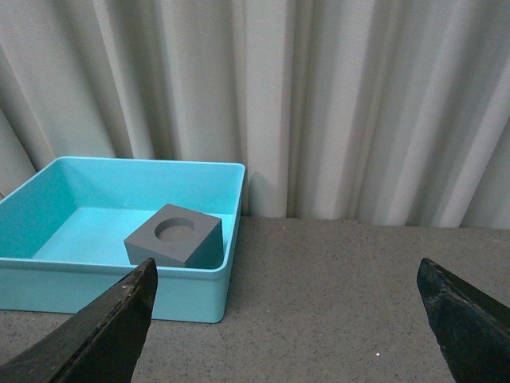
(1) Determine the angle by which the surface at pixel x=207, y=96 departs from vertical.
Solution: 3 degrees
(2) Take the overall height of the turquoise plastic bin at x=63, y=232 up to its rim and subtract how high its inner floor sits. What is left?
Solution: 0.10 m
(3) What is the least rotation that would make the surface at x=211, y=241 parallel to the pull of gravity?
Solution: 3 degrees
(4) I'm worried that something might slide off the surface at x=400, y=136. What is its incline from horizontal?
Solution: 90 degrees
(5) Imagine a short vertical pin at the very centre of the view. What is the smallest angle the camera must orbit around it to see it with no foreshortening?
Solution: 31 degrees
